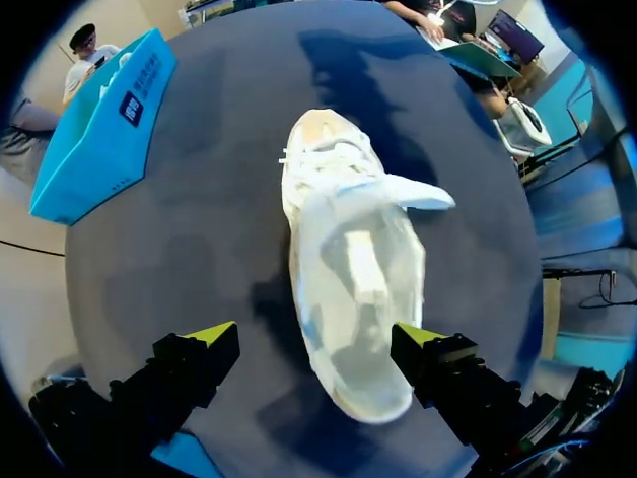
Input: Which is closest to the camera between point (412,96) and point (231,376)?
[a] point (412,96) [b] point (231,376)
Output: b
Input: So how far away from us is point (432,261) in this picture?
[a] 23 cm [b] 12 cm
Output: a
Input: What's the camera depth reading for point (356,91)?
[a] 19 cm [b] 27 cm [c] 40 cm
Output: b
Input: What's the z-distance of point (346,62) from the camera?
[a] 29 cm [b] 18 cm [c] 46 cm
Output: a
Input: Can you estimate how far point (356,91) is from point (412,96)?
[a] 17 cm [b] 30 cm [c] 10 cm
Output: c
